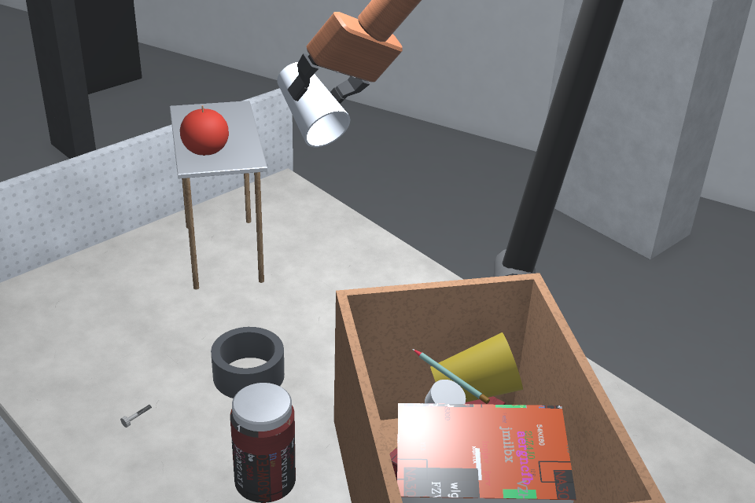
Give me the range from the camera to the bolt at (127, 420). In centimetres, please. Return JSON.
Answer:
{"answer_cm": 128}
How far does the camera sit from the pen at (453, 376)? In centimetres, please. Return JSON.
Answer:
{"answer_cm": 115}
For the surface at (374, 338) and the surface at (277, 258), whose distance to the camera is larger? Return JSON.
Answer:
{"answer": "surface at (277, 258)"}
